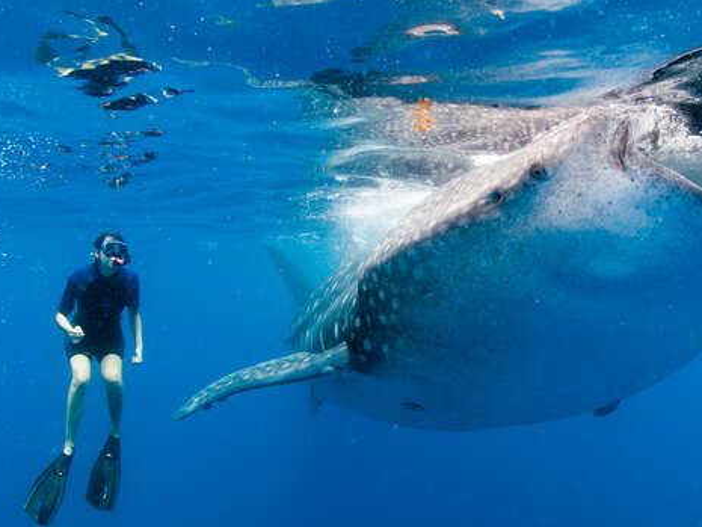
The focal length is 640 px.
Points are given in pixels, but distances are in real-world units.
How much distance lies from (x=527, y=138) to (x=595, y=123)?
28.0 ft

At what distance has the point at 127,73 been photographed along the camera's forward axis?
10.2 m

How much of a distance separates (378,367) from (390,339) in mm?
395

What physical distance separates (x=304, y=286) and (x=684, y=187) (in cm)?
913

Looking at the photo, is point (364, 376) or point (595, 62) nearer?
point (364, 376)

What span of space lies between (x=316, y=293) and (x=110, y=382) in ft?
8.29

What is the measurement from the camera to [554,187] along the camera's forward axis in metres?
2.26

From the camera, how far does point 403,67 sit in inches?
336

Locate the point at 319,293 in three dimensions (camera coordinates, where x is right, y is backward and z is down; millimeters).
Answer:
(-334, -7235, 349)

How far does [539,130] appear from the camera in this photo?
389 inches

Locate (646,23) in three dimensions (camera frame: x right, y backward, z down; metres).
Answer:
(3.21, -6.75, -2.60)

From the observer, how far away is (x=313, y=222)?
83.3 ft

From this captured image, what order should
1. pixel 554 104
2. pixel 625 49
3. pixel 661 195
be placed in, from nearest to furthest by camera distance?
pixel 661 195 → pixel 625 49 → pixel 554 104

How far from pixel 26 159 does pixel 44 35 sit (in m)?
8.82

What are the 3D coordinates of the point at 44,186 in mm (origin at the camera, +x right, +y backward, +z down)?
(-9023, -20544, -2227)

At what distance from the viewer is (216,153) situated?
15334mm

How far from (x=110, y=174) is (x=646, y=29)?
14.9m

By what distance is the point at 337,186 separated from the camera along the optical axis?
17.6m

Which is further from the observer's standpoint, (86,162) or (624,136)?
(86,162)

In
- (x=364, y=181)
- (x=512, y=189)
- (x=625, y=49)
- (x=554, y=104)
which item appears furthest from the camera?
(x=364, y=181)

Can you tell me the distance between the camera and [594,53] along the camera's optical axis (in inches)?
297

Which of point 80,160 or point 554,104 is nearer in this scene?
point 554,104

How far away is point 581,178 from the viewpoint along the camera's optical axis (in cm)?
215
